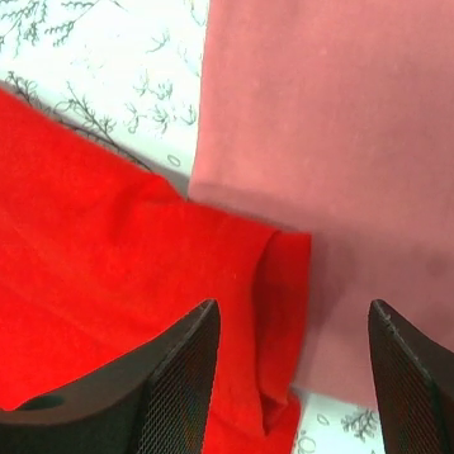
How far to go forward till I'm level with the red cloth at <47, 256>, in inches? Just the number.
2.6
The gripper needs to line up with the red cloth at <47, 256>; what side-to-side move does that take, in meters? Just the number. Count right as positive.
-0.118
